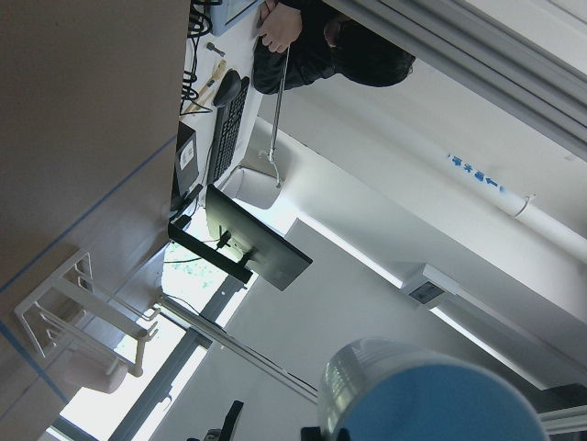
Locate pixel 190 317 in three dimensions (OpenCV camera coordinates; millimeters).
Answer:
(-334, 304, 1375)

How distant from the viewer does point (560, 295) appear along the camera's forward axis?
7.772 feet

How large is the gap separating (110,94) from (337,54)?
2.475 feet

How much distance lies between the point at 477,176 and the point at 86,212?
2.26m

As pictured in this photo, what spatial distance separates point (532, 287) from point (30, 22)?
2.57 m

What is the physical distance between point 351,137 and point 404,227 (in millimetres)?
608

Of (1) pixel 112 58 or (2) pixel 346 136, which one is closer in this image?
(1) pixel 112 58

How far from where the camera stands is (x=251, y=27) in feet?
3.54

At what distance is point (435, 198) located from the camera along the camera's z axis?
8.005 feet

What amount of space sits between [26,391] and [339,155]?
191.4cm

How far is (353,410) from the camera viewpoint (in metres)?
0.22

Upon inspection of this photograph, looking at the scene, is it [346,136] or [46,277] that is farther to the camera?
[346,136]

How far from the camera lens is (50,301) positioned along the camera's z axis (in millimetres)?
698

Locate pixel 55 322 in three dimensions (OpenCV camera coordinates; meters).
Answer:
(-0.388, 0.163, 0.693)

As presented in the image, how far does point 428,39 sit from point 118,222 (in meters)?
0.59

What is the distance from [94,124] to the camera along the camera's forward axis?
1.729ft

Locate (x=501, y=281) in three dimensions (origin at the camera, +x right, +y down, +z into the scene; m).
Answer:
(1.173, 0.332, 2.413)

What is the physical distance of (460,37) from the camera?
41.2 cm

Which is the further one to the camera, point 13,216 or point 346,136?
point 346,136

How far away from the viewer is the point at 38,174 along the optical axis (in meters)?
0.48

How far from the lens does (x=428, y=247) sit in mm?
2511

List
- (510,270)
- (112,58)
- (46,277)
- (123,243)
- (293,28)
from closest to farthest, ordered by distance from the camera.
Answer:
(112,58) → (46,277) → (123,243) → (293,28) → (510,270)

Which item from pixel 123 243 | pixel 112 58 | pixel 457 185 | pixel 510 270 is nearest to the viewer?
pixel 112 58
